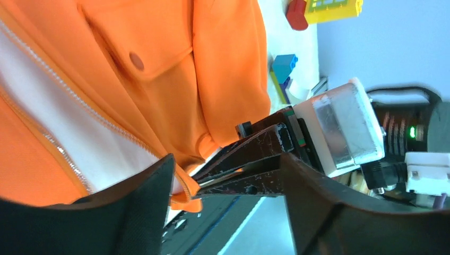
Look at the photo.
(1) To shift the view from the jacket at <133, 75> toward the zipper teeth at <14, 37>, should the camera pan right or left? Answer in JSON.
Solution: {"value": "left"}
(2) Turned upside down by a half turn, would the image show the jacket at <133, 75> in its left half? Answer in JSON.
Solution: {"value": "no"}
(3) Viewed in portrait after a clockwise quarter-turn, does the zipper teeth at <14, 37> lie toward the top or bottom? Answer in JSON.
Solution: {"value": "top"}
